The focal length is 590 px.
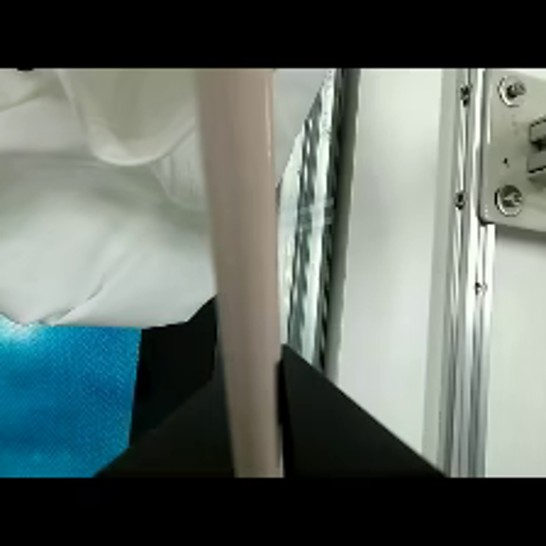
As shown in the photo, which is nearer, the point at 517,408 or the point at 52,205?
the point at 52,205

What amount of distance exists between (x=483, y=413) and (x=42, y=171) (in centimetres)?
27.8

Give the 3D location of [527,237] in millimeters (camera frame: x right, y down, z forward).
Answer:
(177, -29, 381)

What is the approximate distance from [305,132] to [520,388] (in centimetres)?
20.9

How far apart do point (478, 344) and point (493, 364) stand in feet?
0.073

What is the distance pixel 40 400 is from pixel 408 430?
8.11 inches

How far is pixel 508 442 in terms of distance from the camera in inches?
14.29

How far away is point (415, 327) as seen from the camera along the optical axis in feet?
1.157

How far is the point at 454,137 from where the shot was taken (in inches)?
14.61

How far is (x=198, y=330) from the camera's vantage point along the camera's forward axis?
0.314 metres

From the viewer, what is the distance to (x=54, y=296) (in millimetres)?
256

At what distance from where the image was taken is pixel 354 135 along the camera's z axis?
34.8 cm

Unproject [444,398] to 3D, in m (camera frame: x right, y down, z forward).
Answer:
(0.114, 0.070, 0.352)

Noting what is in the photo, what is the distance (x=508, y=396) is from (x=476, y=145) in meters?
0.158

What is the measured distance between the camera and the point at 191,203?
0.263 metres

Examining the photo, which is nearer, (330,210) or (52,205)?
(52,205)

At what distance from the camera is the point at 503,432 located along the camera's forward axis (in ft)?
1.189

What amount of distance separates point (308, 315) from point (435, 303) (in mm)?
84

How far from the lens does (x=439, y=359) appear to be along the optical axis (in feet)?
1.170

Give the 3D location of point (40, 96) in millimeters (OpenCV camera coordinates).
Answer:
(-81, -70, 222)
